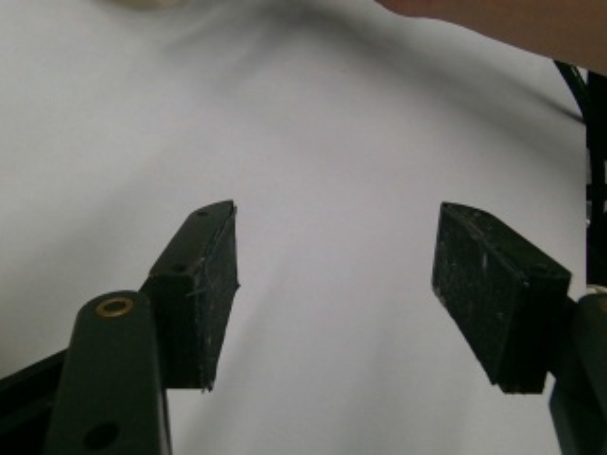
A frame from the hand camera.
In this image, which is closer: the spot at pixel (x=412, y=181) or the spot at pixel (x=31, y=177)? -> the spot at pixel (x=31, y=177)
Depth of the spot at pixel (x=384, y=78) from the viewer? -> Approximately 29.6 centimetres.
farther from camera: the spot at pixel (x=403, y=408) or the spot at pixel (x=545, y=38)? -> The spot at pixel (x=545, y=38), I'd say.
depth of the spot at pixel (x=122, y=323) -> Roughly 6.4 centimetres.
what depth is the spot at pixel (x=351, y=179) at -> Approximately 24.1 centimetres.
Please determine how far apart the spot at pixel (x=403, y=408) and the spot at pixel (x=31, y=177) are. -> That's roughly 19.7 centimetres.
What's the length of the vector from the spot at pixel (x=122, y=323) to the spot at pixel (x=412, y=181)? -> Best guess: 22.0 centimetres.
